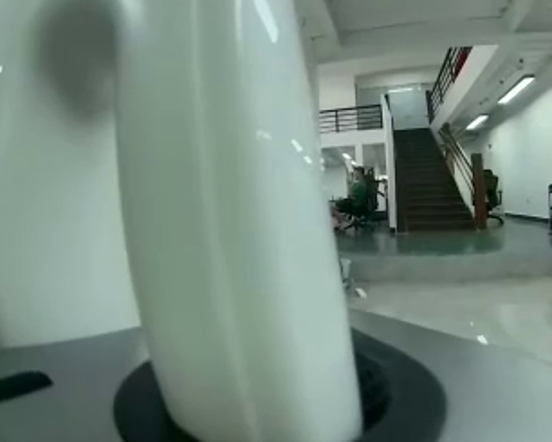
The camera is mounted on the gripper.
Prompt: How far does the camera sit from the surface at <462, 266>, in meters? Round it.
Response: 2.18 m.

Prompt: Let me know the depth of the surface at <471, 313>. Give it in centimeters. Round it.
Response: 159 cm.

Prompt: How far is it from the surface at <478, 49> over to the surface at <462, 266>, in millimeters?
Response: 2486 mm.

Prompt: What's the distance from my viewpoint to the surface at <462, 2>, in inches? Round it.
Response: 61 in.

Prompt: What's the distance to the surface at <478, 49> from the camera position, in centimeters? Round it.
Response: 224 cm.

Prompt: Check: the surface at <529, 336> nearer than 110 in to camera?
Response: Yes.

